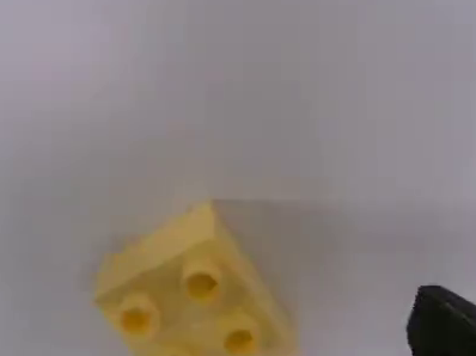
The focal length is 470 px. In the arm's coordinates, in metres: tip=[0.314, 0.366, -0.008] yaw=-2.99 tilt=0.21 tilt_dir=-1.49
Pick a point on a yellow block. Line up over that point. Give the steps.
Yellow block: at (203, 314)
Where the gripper would land: (189, 304)
Error right in the picture ~ 0.003 m
Error up in the picture ~ -0.002 m
Picture right, in the arm's axes = (cos(yaw), sin(yaw)) = (cos(-2.99), sin(-2.99)) = (-0.989, -0.151)
Picture up, in the arm's axes = (-sin(yaw), cos(yaw)) = (0.151, -0.989)
Move = error right * picture right + error up * picture up = 0.003 * (-0.989, -0.151) + (-0.002) * (0.151, -0.989) = (-0.003, 0.002) m
Target = tip + move = (0.314, 0.366) + (-0.003, 0.002) = (0.311, 0.368) m
Length of the move = sqrt((-0.003)**2 + 0.002**2) = 0.004 m
Already lined up (within 0.02 m)? 0.004 < 0.02, so yes
